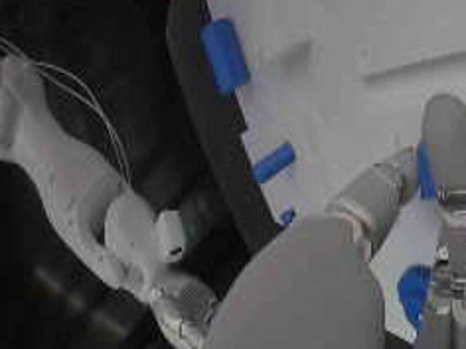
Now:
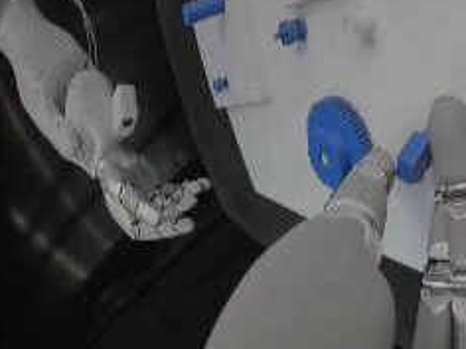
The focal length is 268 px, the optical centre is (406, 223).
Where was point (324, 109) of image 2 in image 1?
[423, 283]
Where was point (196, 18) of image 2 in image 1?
[266, 178]
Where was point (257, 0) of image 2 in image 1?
[332, 161]
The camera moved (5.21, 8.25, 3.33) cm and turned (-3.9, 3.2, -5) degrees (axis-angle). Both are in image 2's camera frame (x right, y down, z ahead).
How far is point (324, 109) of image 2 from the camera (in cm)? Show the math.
Same point in image 1: (423, 283)
Lens distortion: too large to triangulate
Estimated depth ~ 16.5 cm
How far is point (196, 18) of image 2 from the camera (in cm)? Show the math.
Same point in image 1: (266, 178)
Lens distortion: too large to triangulate
Estimated depth ~ 15.4 cm
